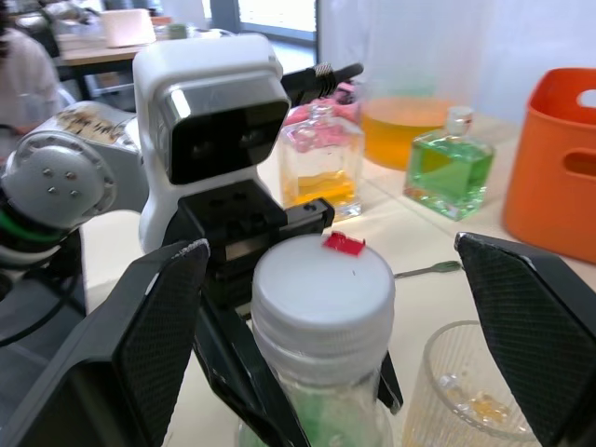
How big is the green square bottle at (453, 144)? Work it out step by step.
True size ~ 12.9 cm
Edges: (438, 212), (463, 107)
Size in pixels = sqrt((463 - 438)**2 + (212 - 107)**2) = 108 px
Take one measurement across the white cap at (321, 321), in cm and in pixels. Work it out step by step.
True size ~ 3.8 cm
Edges: (316, 384), (327, 247)
Size in pixels = sqrt((327 - 316)**2 + (384 - 247)**2) = 137 px
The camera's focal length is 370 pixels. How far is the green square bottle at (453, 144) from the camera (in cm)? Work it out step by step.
Depth = focal length * true size / size in pixels = 370 * 12.9 / 108 = 44.2 cm
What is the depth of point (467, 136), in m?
0.434
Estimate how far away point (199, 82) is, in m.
0.107
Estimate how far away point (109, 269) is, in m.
0.391
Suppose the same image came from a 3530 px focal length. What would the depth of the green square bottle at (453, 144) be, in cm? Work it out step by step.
Depth = focal length * true size / size in pixels = 3530 * 12.9 / 108 = 421.6 cm
